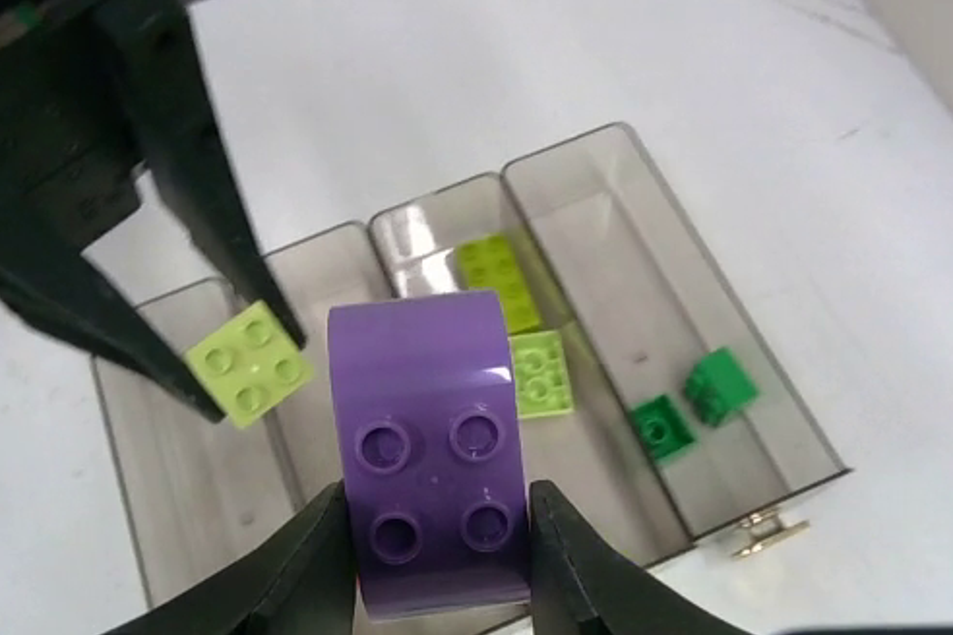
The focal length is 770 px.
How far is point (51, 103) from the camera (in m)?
0.202
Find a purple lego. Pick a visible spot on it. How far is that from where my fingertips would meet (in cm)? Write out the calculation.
Where the fingertips would meet: at (445, 499), depth ≈ 14.9 cm
Purple lego: at (423, 390), depth ≈ 12.8 cm
Forward = object depth − fingertip depth = 12.8 − 14.9 = -2.1 cm
Right of the fingertips ≈ -0.3 cm
Down from the fingertips ≈ -2.1 cm
Distance = √(forward² + right² + down²) = √((-2.1)² + (-0.3)² + (-2.1)²) = 3.0 cm
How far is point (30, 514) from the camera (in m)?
0.423
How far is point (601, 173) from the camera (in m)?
0.464
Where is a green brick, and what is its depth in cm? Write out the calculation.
Pixel: (246, 364)
Edge pixels: (209, 394), (287, 336)
Span in pixels = √((287 − 209)² + (394 − 336)²) = 97 px
True span ≈ 3.1 cm
Depth = focal length × true span ÷ span in pixels = 770 × 3.1 ÷ 97 = 24.6 cm
